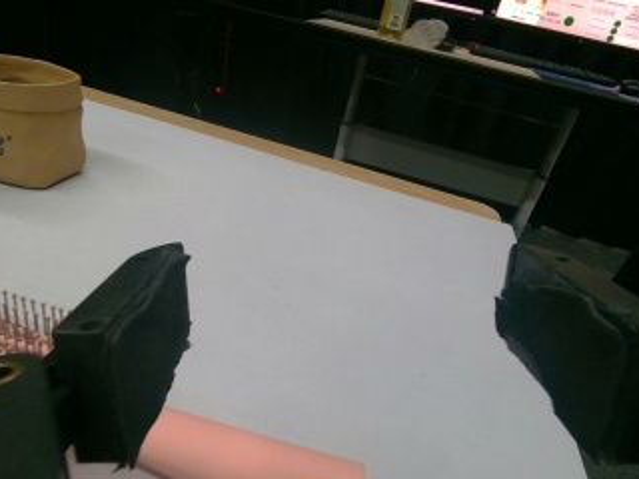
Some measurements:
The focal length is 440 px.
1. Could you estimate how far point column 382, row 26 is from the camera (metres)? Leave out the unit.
1.242
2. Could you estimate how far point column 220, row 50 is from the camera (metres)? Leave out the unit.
1.882
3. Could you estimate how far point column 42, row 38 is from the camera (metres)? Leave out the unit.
1.328
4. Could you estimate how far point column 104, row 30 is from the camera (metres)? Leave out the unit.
1.442
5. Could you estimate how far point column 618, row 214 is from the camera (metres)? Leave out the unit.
2.036
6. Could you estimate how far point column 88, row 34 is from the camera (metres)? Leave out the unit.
1.424
